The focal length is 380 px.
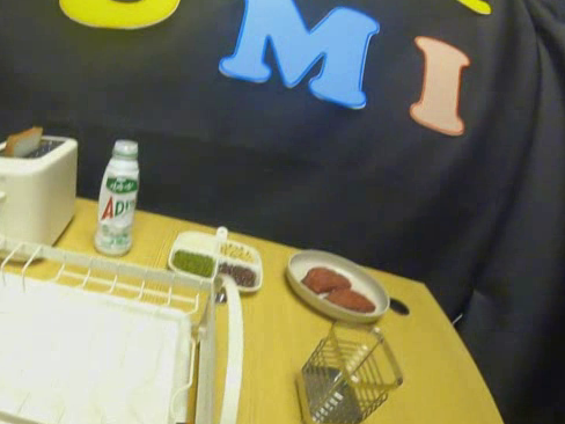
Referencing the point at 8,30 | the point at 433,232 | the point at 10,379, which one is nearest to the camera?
the point at 10,379

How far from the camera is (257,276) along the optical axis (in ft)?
2.000

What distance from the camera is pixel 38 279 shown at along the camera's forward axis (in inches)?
16.74

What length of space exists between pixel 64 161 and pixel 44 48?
454mm

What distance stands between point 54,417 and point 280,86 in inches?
32.81

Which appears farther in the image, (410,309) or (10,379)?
(410,309)

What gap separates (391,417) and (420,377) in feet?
0.434

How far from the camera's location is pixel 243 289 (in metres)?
0.564

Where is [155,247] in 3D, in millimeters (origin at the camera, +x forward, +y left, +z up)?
(622, 216, -68)

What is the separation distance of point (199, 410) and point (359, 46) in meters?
0.919

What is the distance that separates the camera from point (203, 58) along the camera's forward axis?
79.2 centimetres

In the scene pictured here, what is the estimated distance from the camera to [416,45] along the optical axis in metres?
0.875

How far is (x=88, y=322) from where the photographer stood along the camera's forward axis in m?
0.387

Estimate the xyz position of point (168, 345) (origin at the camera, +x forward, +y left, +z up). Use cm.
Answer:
(39.9, 12.7, -17.7)

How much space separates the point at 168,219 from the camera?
0.747 m

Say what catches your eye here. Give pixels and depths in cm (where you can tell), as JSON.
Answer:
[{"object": "dish rack", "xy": [16, 343], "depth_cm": 31.0}, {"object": "shallow bowl", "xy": [337, 286], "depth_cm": 66.2}, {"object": "small bottle", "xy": [118, 198], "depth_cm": 51.7}, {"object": "wire basket", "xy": [349, 378]}, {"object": "white toaster", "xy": [21, 187], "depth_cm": 40.7}]

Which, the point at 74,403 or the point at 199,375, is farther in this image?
the point at 199,375

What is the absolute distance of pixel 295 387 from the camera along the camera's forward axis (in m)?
0.405
